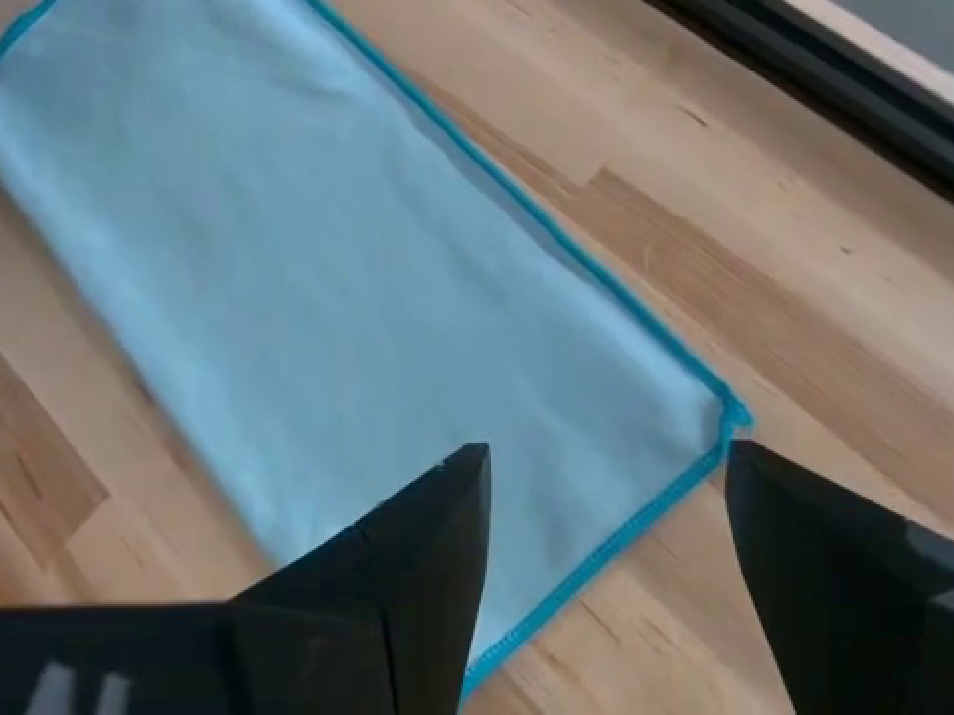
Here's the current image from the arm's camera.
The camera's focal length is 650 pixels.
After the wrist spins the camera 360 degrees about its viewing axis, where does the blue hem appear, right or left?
right
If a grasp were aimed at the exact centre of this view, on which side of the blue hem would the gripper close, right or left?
left
